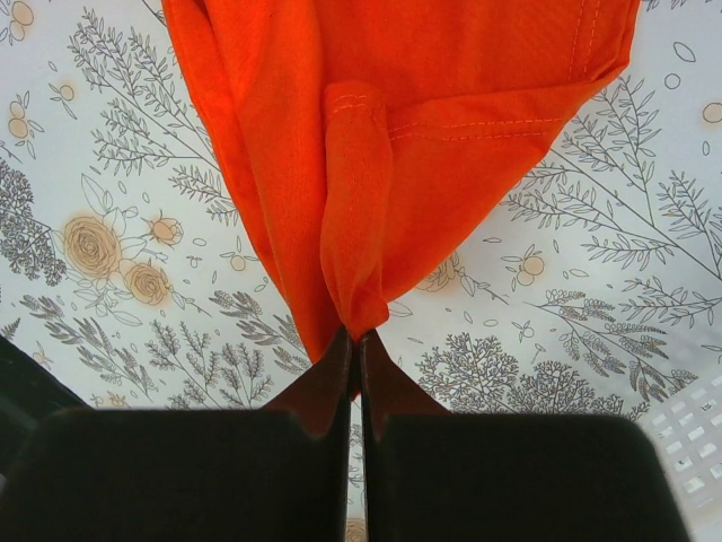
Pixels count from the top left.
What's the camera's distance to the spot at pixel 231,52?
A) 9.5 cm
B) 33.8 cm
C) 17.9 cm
C) 17.9 cm
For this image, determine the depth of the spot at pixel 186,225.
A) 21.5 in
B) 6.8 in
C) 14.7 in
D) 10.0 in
D) 10.0 in
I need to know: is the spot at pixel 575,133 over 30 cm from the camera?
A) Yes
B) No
B) No
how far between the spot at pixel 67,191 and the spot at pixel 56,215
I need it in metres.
0.018 m
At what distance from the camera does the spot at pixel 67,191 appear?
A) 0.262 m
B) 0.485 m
A) 0.262 m
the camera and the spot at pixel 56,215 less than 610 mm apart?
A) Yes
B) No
A) Yes
